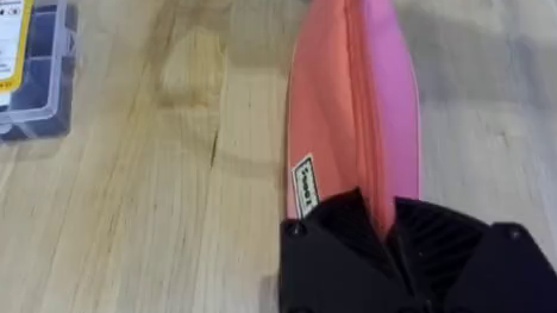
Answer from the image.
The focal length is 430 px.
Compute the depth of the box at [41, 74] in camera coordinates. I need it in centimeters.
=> approx. 29.7 cm
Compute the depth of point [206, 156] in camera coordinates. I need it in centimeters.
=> approx. 30.7 cm
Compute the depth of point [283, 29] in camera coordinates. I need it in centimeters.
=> approx. 36.9 cm
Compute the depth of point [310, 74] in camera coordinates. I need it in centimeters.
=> approx. 24.3 cm
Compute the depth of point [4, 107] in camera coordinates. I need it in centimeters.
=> approx. 28.1 cm
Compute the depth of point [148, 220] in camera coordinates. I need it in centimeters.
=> approx. 28.3 cm
